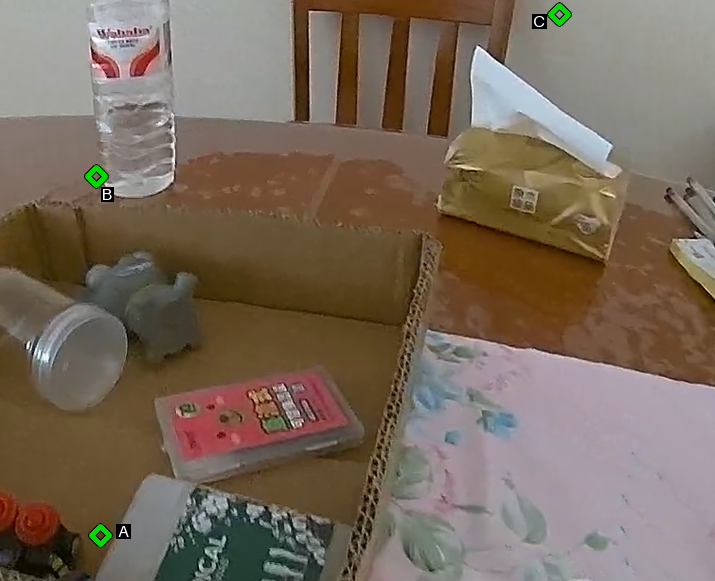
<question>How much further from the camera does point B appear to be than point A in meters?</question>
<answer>Point B sits 0.316 meters further back.</answer>
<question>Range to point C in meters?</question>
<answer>Around 1.153 meters.</answer>
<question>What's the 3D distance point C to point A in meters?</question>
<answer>That's roughly 1.162 meters.</answer>
